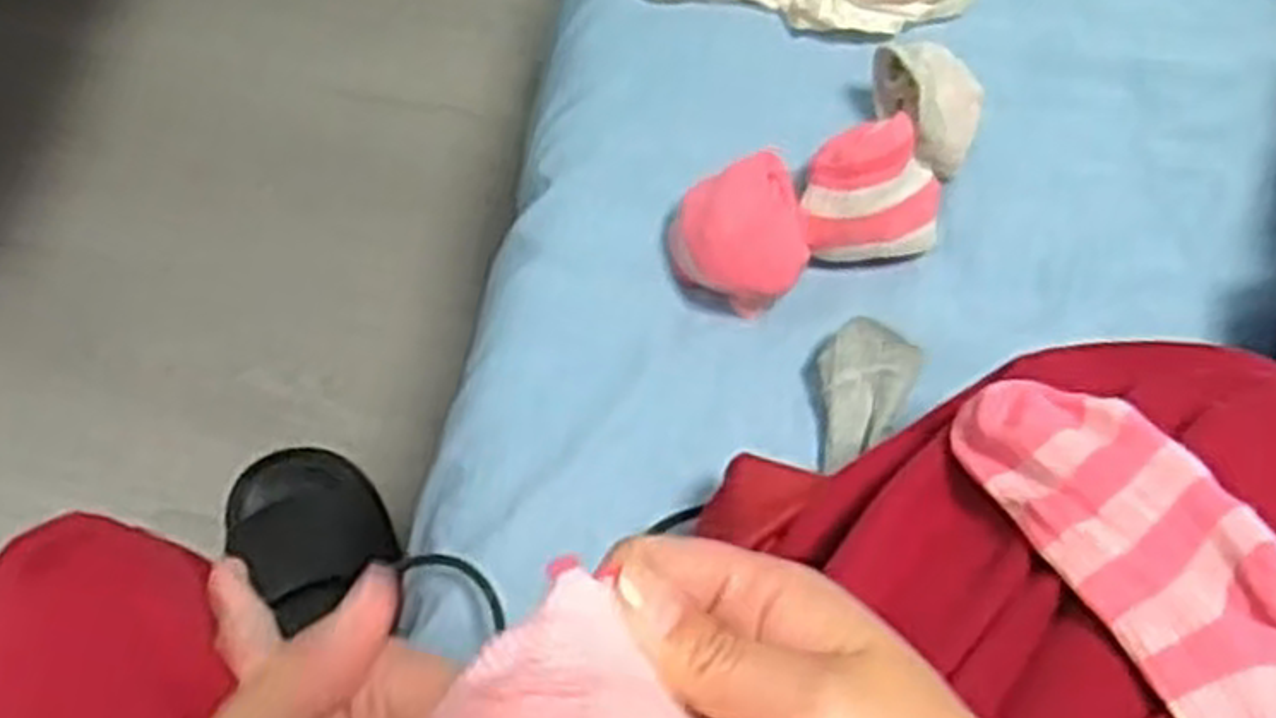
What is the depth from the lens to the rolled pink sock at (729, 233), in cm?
62.0
